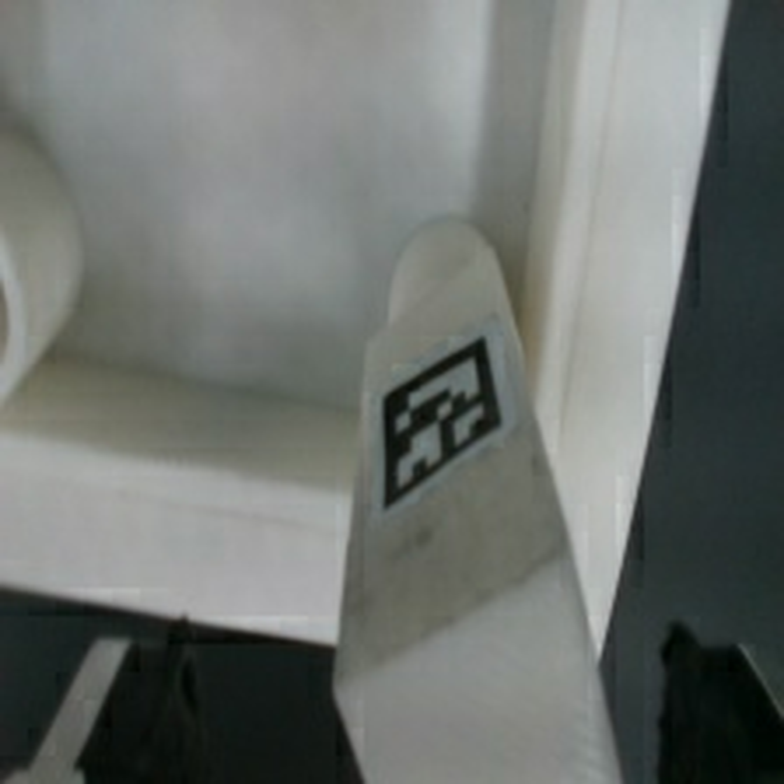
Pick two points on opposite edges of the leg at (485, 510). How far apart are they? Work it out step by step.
Physical size ≈ 3.2 cm
Endpoints: (351, 534), (558, 497)
Size in the image = √((558 - 351)² + (534 - 497)²) = 210 px
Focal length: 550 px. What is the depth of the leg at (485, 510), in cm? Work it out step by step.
Distance from the camera = focal length × physical size / size in the image = 550 × 3.2 / 210 = 8.4 cm
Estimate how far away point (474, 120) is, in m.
0.141
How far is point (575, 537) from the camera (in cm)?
13.8
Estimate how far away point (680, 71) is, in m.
0.110
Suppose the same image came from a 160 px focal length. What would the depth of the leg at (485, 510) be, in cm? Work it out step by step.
Distance from the camera = focal length × physical size / size in the image = 160 × 3.2 / 210 = 2.4 cm
